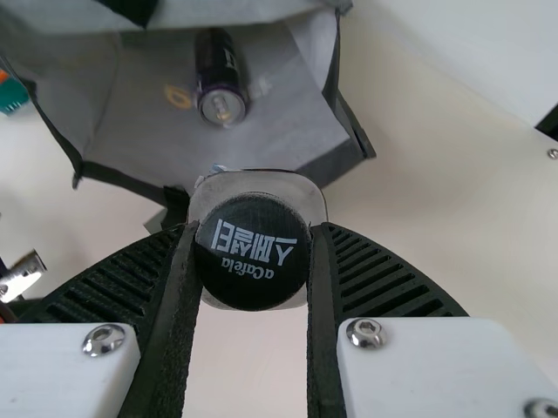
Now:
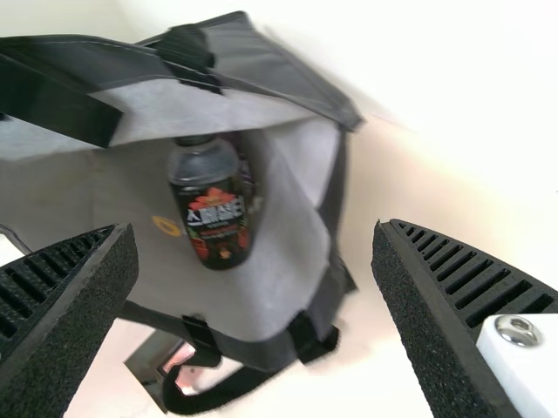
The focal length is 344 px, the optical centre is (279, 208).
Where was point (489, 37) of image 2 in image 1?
out of view
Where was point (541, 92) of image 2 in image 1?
[536, 24]
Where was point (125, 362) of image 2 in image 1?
[144, 224]
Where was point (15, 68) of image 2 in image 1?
out of view
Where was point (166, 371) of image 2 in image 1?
hidden
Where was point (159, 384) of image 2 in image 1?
hidden
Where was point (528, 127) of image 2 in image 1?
[519, 59]
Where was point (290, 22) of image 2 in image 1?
out of view
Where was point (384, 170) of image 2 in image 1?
[384, 89]
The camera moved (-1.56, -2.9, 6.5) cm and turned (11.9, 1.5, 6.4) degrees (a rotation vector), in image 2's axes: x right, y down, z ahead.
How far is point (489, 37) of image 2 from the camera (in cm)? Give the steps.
In image 1: out of view, so can't triangulate
Estimated depth ≈ 32.0 cm
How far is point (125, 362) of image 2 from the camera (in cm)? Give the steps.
In image 1: (144, 224)
Lens distortion: small
Corrected for the turn = (144, 224) rotated by (-11.9, -1.5, -6.4) degrees = (135, 314)
Parallax in y = 314 − 362 = -48 px
Pixels from centre = 314 − 208 = 106 px
Depth = (focal length × move down − pixels from centre × move ahead) ÷ parallax = (344 × (-2.9) − 106 × 6.5) ÷ (-48) = (-997.6 − 689) ÷ (-48) = -1686.6 ÷ (-48) = 35.1 cm
